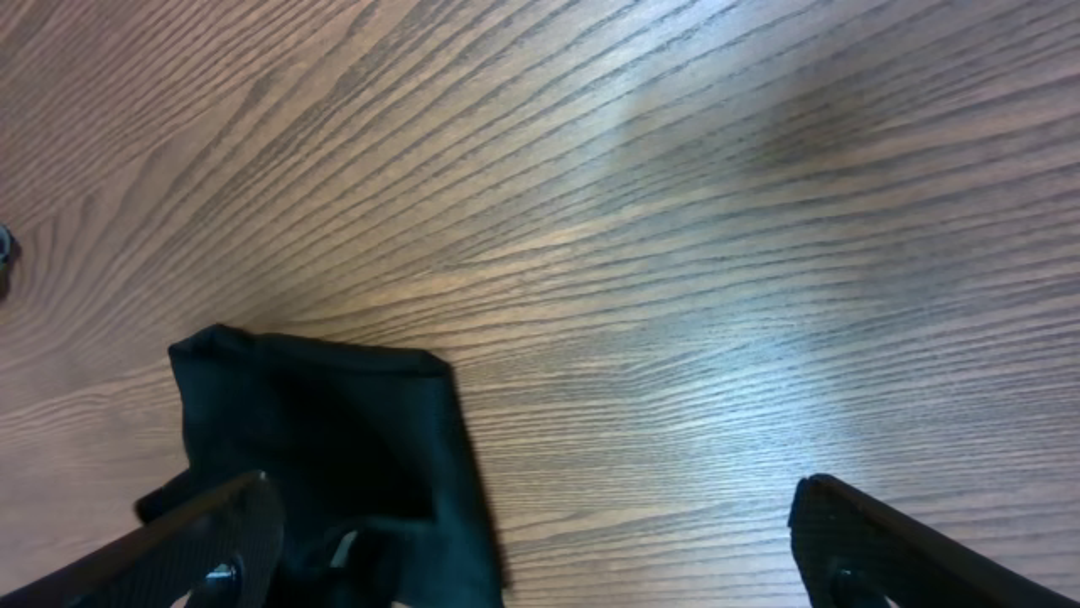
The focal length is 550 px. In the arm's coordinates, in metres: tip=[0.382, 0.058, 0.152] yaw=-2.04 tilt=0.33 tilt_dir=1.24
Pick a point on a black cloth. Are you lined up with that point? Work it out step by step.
Black cloth: at (328, 414)
Spot straight below the gripper: (661, 221)
Gap right in the picture ≈ -0.189 m
Gap up in the picture ≈ -0.145 m
Picture right, in the arm's axes = (cos(yaw), sin(yaw)) = (cos(-2.04), sin(-2.04)) = (-0.452, -0.892)
Picture up, in the arm's axes = (-sin(yaw), cos(yaw)) = (0.892, -0.452)
Move = gap right * picture right + gap up * picture up = -0.189 * (-0.452, -0.892) + (-0.145) * (0.892, -0.452) = (-0.044, 0.234) m
New position = tip + move = (0.382, 0.058) + (-0.044, 0.234) = (0.338, 0.292) m
Distance to move = sqrt((-0.044)^2 + 0.234^2) = 0.238 m
Lined up (within 0.02 m)? 0.238 >= 0.02, so no
